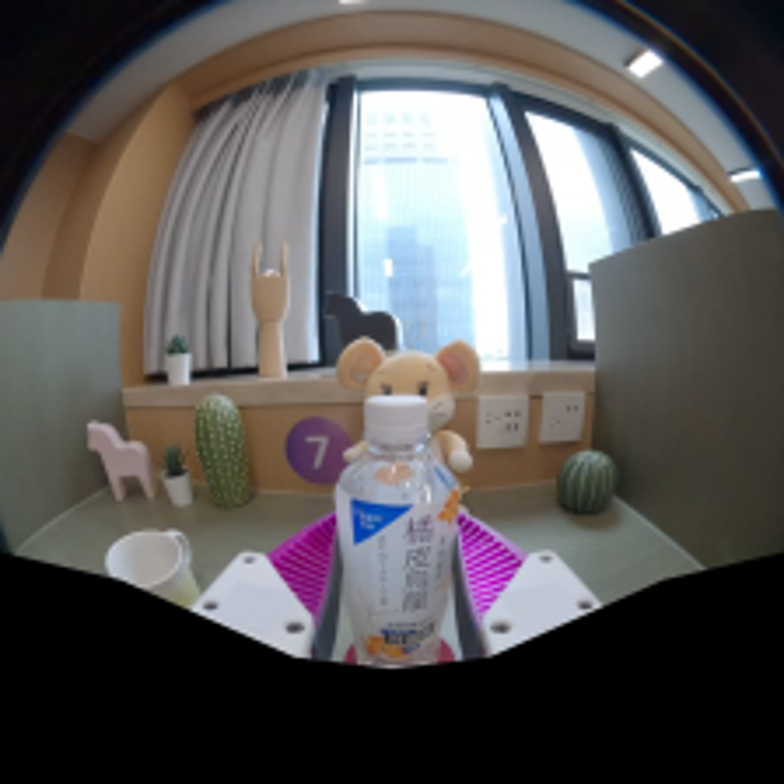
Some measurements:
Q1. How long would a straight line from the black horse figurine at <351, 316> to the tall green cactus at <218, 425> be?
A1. 29.1 cm

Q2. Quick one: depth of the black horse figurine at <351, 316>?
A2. 53.0 cm

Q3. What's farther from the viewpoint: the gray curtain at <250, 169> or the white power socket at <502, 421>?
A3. the gray curtain

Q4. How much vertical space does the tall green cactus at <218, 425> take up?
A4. 17.5 cm

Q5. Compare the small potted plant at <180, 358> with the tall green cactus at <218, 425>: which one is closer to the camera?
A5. the tall green cactus

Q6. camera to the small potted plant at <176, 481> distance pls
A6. 40.2 cm

